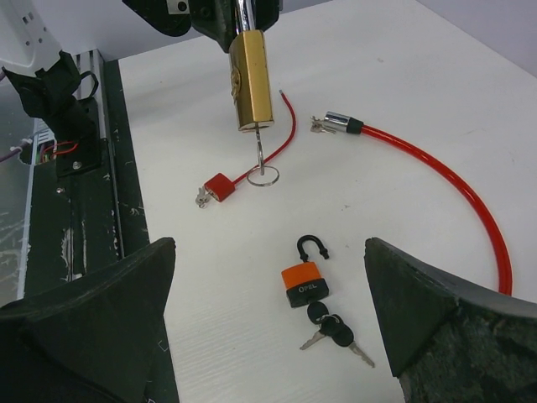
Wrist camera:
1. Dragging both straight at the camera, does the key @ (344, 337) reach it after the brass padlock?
yes
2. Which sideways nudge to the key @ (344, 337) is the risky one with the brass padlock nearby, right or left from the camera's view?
left
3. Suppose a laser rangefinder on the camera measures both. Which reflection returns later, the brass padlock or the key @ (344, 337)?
the key
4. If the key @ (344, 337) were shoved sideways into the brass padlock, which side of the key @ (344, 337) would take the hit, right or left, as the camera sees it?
left
